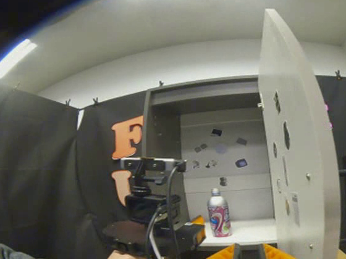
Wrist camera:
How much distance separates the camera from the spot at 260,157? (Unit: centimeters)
72.5

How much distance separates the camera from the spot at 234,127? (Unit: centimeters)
78.7

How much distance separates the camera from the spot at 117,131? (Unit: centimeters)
116.7

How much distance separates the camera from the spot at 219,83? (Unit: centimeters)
55.9

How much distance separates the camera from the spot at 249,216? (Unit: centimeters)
67.5

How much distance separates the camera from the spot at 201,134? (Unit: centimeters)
82.4

